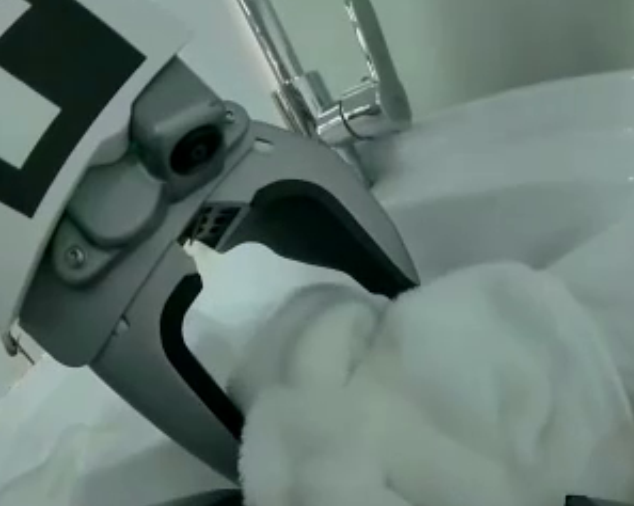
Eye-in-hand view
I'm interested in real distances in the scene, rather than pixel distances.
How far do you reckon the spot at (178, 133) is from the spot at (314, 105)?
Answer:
8.9 inches or so.
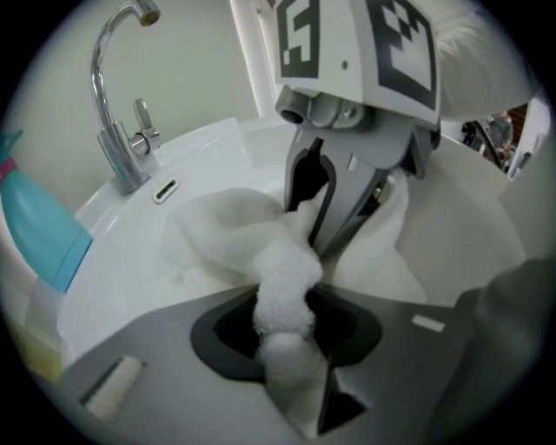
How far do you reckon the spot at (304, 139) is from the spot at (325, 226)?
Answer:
3.0 inches or so.
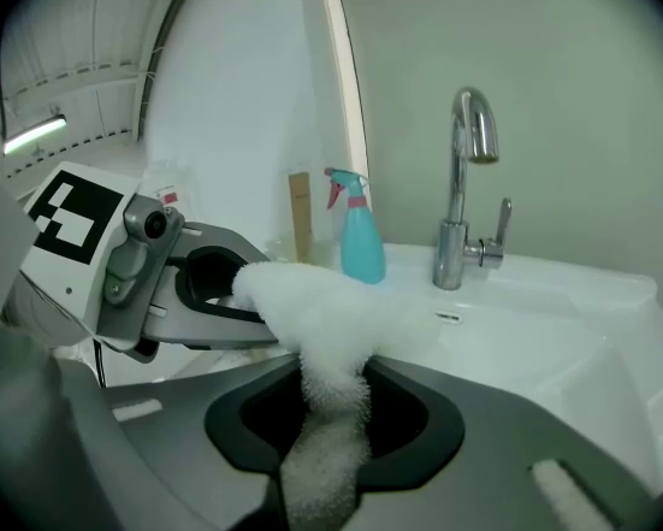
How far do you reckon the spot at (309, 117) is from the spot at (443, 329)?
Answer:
19.2 inches or so.
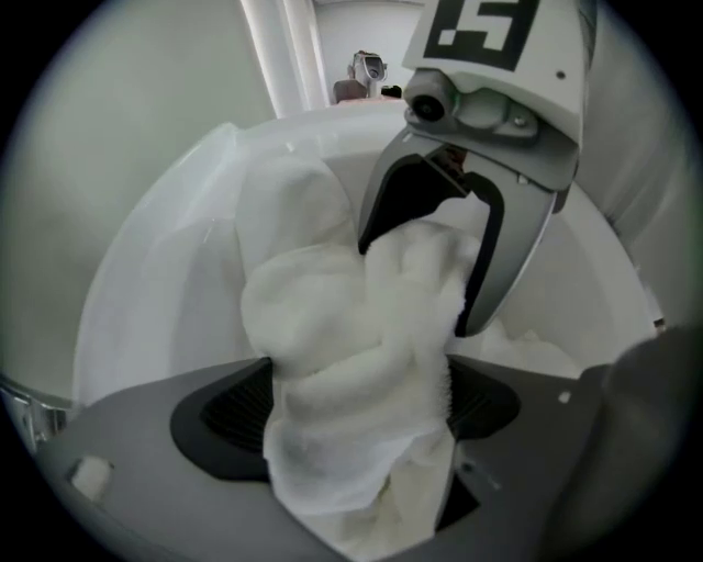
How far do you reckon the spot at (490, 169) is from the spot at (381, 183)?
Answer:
2.9 inches or so.
